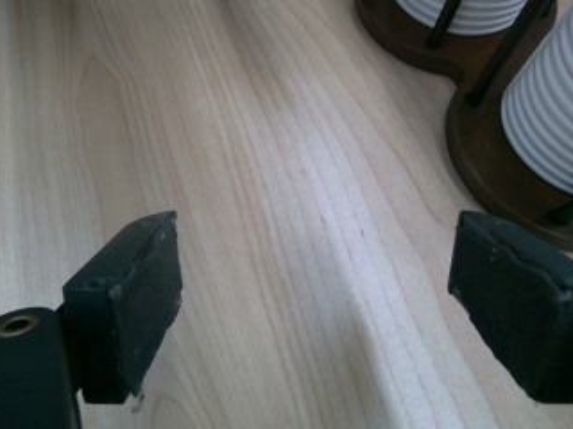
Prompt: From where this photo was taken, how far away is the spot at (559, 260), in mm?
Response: approximately 72 millimeters

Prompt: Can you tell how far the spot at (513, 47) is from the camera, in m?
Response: approximately 0.151 meters

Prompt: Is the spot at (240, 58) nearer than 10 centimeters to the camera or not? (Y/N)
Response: N

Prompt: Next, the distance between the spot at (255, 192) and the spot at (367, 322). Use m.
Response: approximately 0.073 meters

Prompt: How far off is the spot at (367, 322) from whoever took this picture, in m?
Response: approximately 0.153 meters

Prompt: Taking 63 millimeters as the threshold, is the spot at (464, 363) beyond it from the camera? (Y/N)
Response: Y

